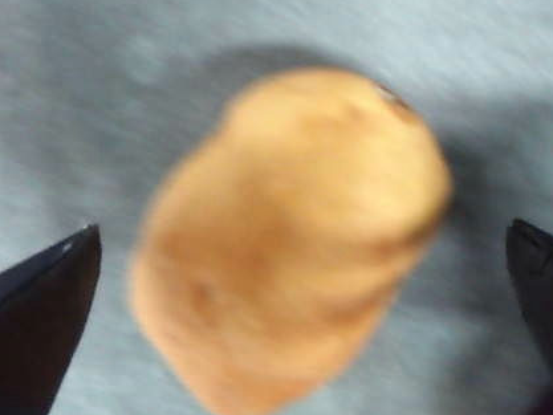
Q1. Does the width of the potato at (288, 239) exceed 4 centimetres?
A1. yep

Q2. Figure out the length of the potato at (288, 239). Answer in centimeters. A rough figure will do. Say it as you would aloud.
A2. nine centimetres

